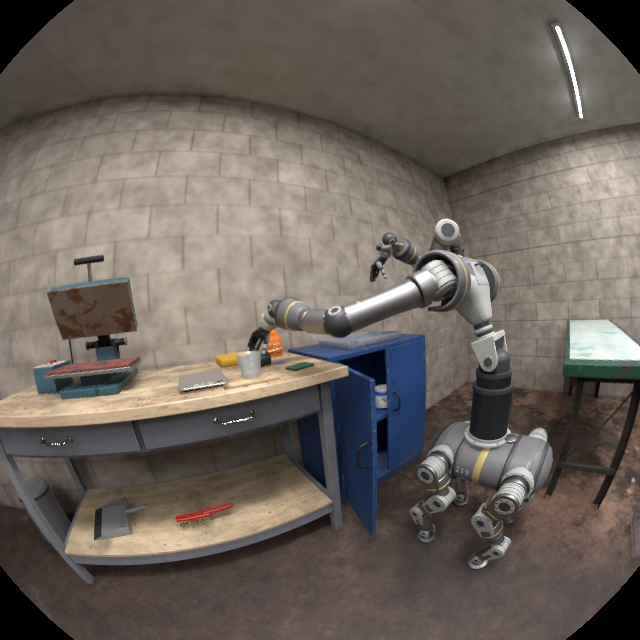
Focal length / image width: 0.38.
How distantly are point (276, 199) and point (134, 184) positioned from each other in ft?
2.997

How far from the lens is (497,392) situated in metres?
0.633

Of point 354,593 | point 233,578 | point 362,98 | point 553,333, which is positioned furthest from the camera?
point 553,333

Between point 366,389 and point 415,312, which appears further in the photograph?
point 415,312

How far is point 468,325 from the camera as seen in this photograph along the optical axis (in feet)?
8.929

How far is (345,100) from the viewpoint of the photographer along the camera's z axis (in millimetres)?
1388

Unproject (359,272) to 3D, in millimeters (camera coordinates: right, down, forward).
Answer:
(294, -353, 1768)

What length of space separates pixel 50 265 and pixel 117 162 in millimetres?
710

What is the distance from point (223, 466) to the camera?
1203mm

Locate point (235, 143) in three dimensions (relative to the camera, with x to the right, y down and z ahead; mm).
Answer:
(-567, -1184, 1262)

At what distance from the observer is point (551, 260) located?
168.9cm

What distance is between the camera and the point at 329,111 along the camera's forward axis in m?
1.523

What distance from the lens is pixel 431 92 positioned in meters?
1.190

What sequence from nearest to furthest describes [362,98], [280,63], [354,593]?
[354,593] < [280,63] < [362,98]

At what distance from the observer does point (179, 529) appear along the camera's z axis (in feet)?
2.103

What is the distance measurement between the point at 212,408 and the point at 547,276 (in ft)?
10.054

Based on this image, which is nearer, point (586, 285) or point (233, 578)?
point (233, 578)

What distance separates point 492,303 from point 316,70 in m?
2.929

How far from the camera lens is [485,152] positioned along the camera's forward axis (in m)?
1.889

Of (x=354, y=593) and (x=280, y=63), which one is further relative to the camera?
(x=280, y=63)

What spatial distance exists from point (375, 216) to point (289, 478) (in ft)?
6.531

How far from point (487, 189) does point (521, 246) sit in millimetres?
823

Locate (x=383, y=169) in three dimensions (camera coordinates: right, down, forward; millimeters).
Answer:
(616, -1459, 1991)
